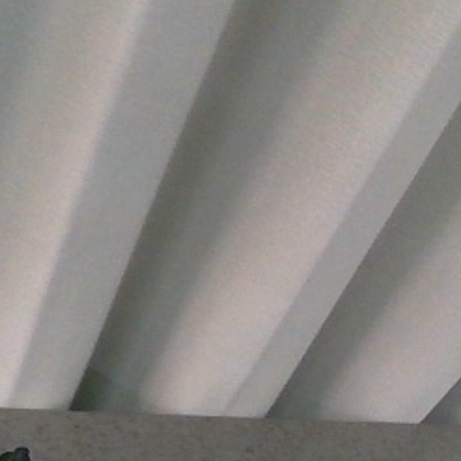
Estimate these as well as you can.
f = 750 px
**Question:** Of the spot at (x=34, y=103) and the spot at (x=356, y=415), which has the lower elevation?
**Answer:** spot at (x=356, y=415)

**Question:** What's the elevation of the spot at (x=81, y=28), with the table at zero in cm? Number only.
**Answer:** 24.4

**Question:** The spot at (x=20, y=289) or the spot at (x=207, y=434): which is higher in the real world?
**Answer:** spot at (x=20, y=289)

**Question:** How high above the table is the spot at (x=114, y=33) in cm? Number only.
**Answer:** 25.1

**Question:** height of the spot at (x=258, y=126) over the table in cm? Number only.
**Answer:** 21.5

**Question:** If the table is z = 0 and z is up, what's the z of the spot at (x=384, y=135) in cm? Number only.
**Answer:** 24.6

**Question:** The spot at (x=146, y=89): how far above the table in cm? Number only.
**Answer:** 23.1

